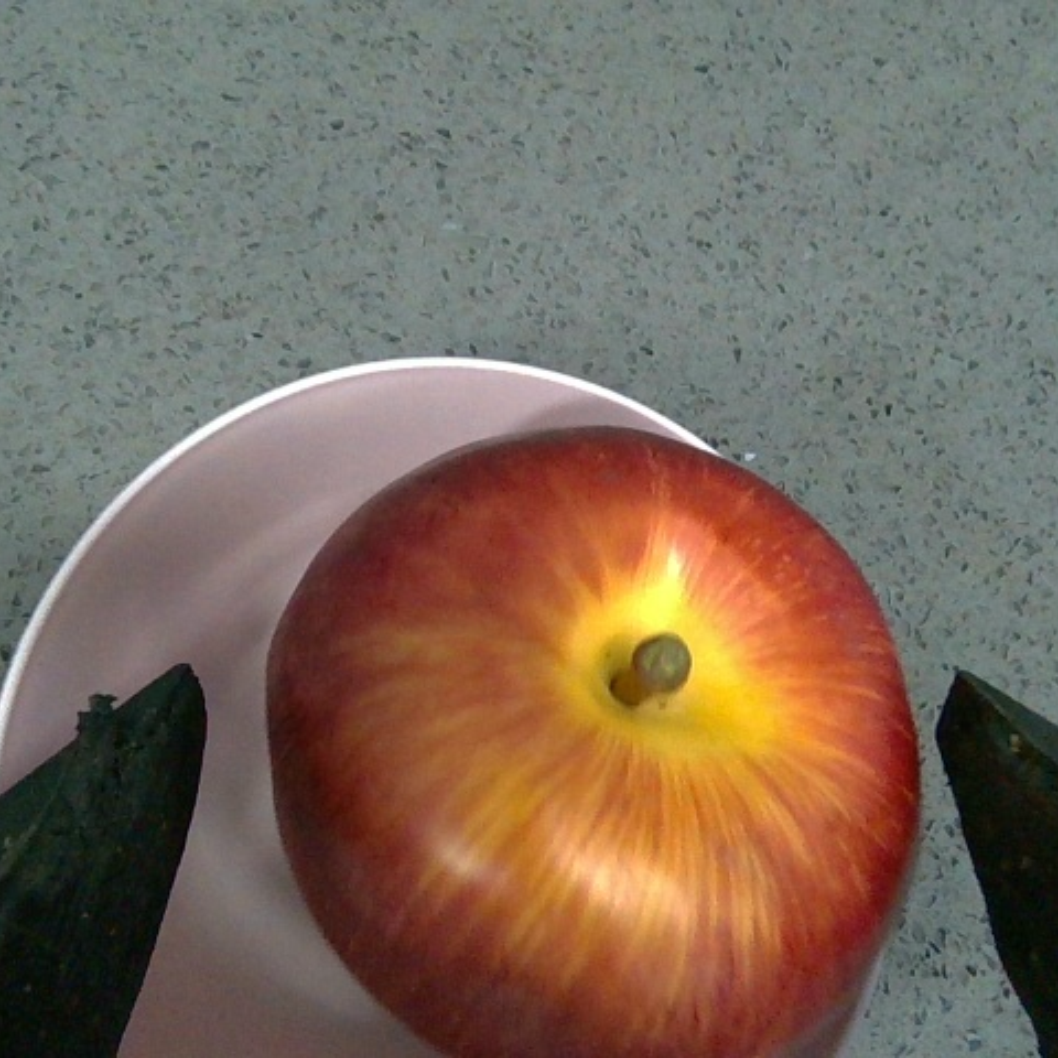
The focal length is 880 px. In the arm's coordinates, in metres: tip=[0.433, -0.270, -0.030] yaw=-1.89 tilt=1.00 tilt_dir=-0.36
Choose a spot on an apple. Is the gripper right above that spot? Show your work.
Apple: pixel (594, 743)
Where the gripper would land: (570, 701)
Offset right in the picture ~ -0.001 m
Offset up in the picture ~ -0.010 m
Picture right, in the arm's axes = (cos(yaw), sin(yaw)) = (cos(-1.89), sin(-1.89)) = (-0.314, -0.949)
Picture up, in the arm's axes = (-sin(yaw), cos(yaw)) = (0.949, -0.314)
Move = offset right * picture right + offset up * picture up = -0.001 * (-0.314, -0.949) + (-0.010) * (0.949, -0.314) = (-0.009, 0.004) m
Goal = tip + move = (0.433, -0.270) + (-0.009, 0.004) = (0.424, -0.266) m
Length of the move = sqrt((-0.009)**2 + 0.004**2) = 0.010 m
Lined up (within 0.02 m)? 0.010 < 0.02, so yes
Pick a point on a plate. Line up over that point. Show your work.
Plate: pixel (186, 571)
Where the gripper would land: (570, 701)
Offset right in the picture ~ -0.052 m
Offset up in the picture ~ 0.024 m
Picture right, in the arm's axes = (cos(yaw), sin(yaw)) = (cos(-1.89), sin(-1.89)) = (-0.314, -0.949)
Picture up, in the arm's axes = (-sin(yaw), cos(yaw)) = (0.949, -0.314)
Move = offset right * picture right + offset up * picture up = -0.052 * (-0.314, -0.949) + 0.024 * (0.949, -0.314) = (0.039, 0.042) m
Goal = tip + move = (0.433, -0.270) + (0.039, 0.042) = (0.472, -0.228) m
Length of the move = sqrt(0.039**2 + 0.042**2) = 0.057 m
Lined up before moving (within 0.02 m)? 0.057 >= 0.02, so no
